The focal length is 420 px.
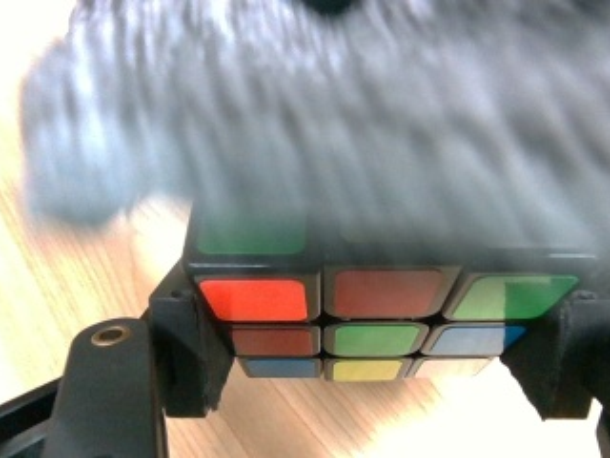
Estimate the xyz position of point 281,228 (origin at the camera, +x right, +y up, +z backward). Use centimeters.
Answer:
(-0.4, 0.0, -6.8)

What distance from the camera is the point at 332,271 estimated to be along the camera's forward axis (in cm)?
6.7

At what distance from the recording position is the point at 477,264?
0.07 metres

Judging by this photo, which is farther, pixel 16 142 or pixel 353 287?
pixel 16 142

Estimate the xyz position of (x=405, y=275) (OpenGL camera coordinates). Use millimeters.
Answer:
(17, -8, -67)

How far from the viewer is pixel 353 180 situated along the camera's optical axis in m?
0.07

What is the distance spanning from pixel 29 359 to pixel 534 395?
0.14 meters

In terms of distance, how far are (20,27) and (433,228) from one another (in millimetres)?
264

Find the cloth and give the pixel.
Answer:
(353,123)

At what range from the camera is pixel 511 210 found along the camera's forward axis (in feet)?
0.21

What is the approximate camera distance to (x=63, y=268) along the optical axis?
156 mm

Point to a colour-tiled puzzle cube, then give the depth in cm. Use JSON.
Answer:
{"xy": [382, 315], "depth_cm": 7.8}

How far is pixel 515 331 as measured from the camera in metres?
0.08

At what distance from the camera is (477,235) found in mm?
66

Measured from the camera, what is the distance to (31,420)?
6.4 cm

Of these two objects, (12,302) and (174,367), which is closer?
(174,367)

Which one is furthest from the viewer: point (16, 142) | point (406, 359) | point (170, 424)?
point (16, 142)

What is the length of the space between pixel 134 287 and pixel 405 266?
12.1 cm

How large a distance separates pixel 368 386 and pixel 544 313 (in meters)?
0.09
